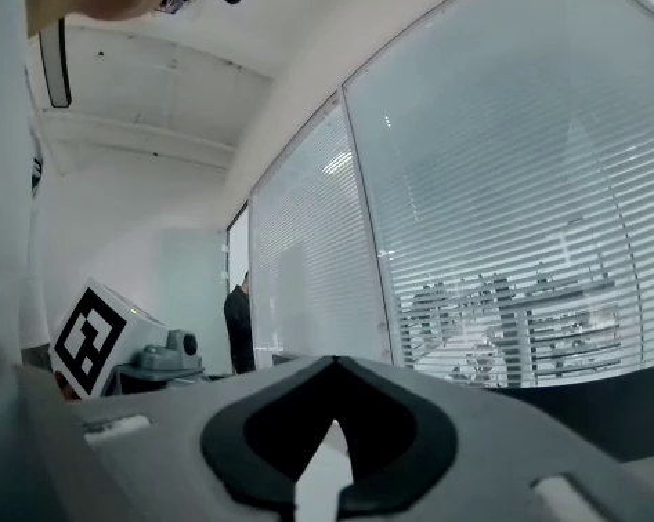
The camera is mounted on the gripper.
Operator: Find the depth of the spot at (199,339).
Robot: 6.5 ft
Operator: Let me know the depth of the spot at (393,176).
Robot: 2.1 ft
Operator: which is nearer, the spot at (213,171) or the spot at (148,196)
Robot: the spot at (148,196)
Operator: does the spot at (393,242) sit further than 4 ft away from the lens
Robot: no
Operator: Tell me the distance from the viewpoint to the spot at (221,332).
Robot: 7.0 ft
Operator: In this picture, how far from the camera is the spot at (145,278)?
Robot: 6.0 ft
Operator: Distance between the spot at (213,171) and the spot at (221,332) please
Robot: 6.9 ft
